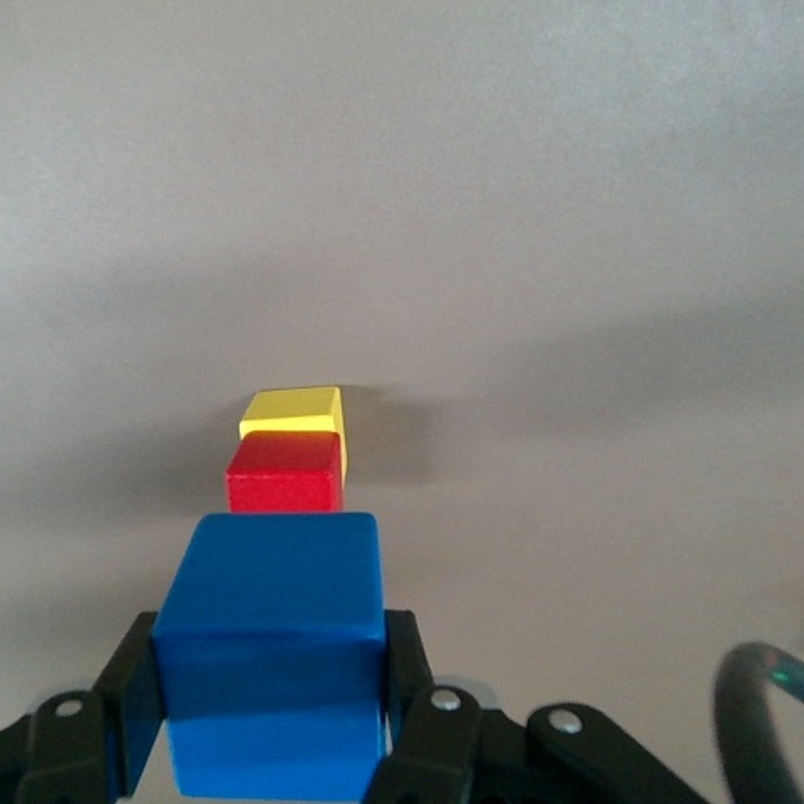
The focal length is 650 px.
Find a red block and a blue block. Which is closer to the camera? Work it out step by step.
Red block: at (282, 473), depth ≈ 29.0 cm
Blue block: at (270, 623), depth ≈ 13.5 cm
Comparison: 13.5 < 29.0
Closer to the camera: blue block
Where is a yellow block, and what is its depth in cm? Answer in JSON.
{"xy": [288, 409], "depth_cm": 35.0}
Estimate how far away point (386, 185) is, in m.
0.33
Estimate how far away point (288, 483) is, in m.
0.29
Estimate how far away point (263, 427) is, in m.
0.34
